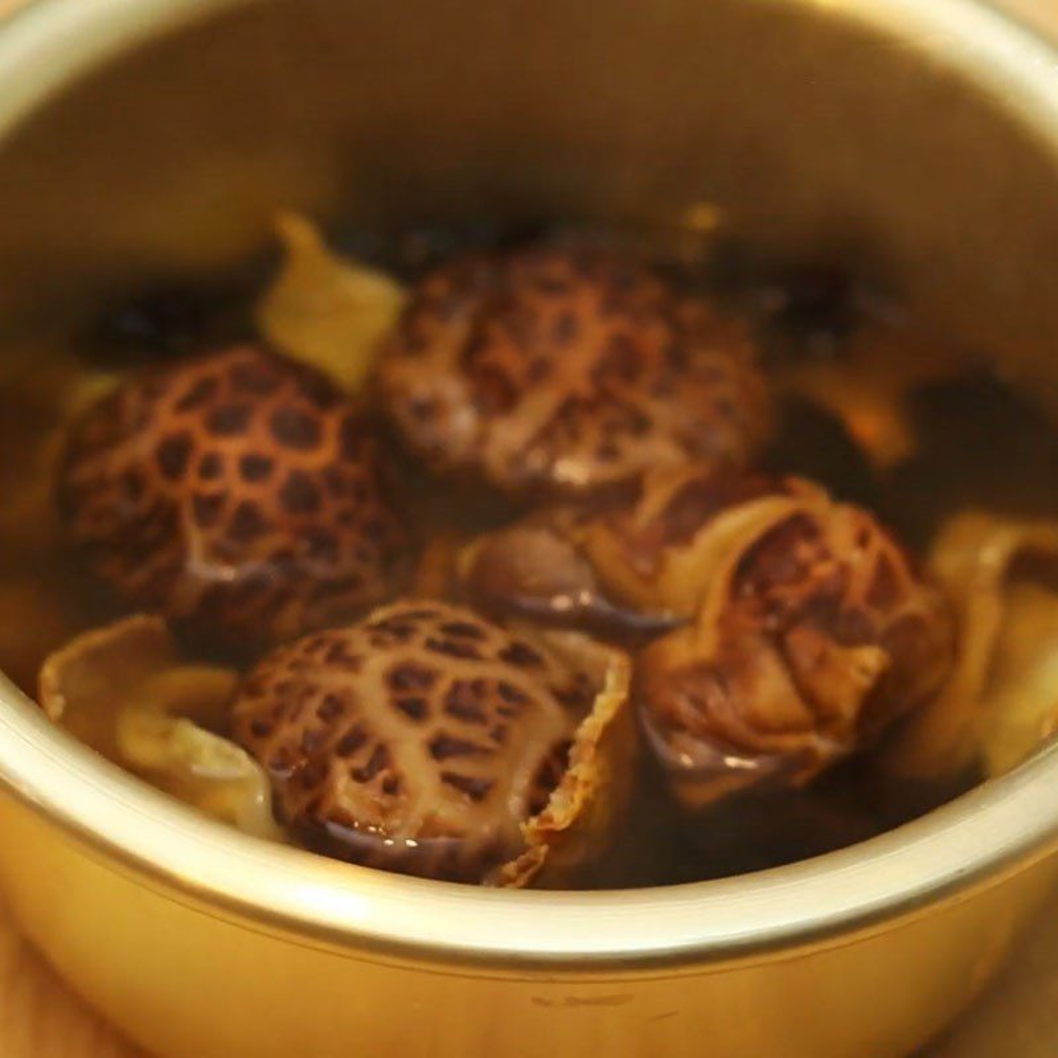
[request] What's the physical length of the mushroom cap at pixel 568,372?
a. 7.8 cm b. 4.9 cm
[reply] b.
